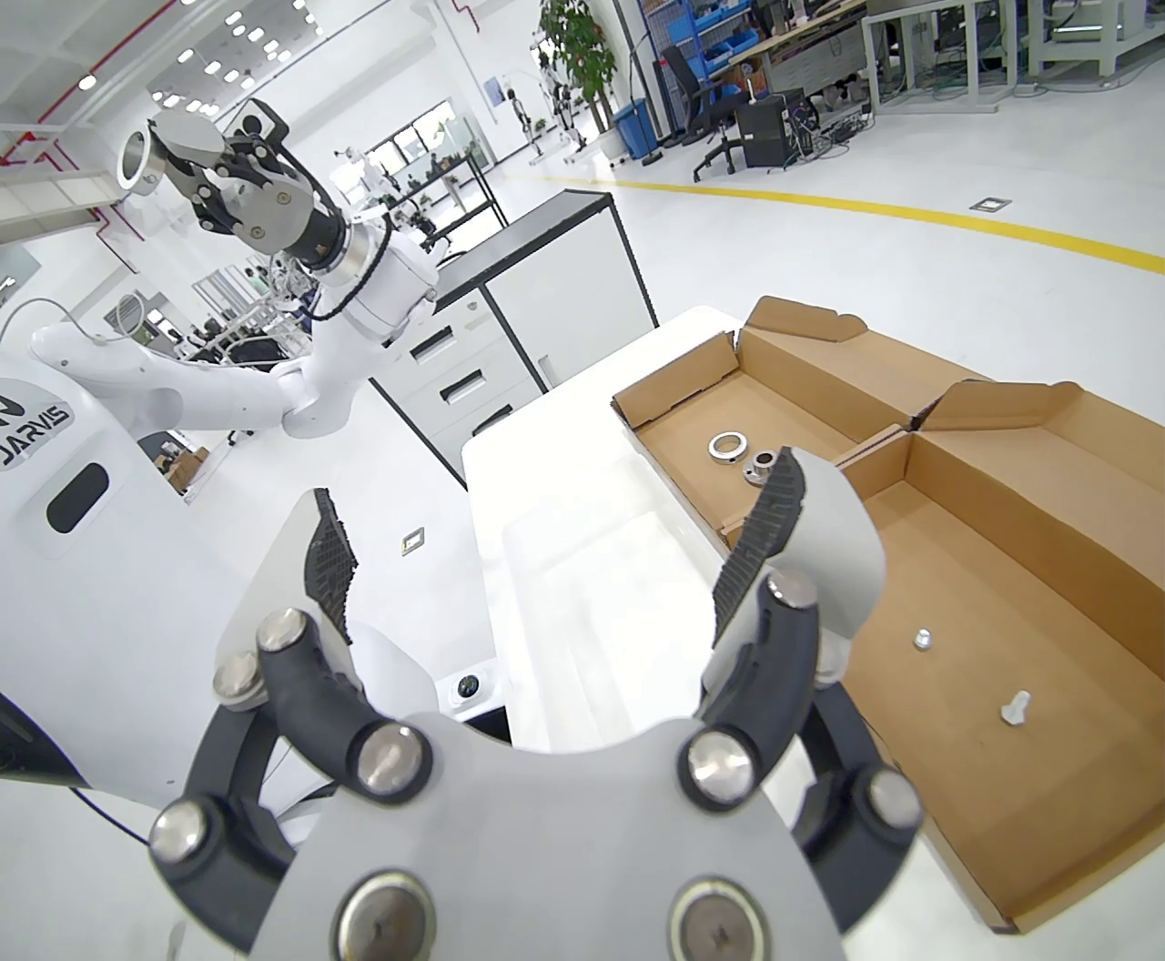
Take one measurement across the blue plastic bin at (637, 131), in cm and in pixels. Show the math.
Real size: about 47.8 cm
Opposite edges: (627, 107), (648, 153)
Size in the image = sqrt((648 - 627)^2 + (153 - 107)^2) = 51 px
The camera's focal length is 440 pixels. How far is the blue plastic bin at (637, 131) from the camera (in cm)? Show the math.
Depth = focal length * real size / size in the image = 440 * 47.8 / 51 = 412.4 cm
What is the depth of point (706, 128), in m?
3.509
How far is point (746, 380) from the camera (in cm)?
67.1
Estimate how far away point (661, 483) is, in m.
0.605
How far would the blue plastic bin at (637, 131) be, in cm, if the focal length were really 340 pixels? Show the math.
Depth = focal length * real size / size in the image = 340 * 47.8 / 51 = 318.7 cm
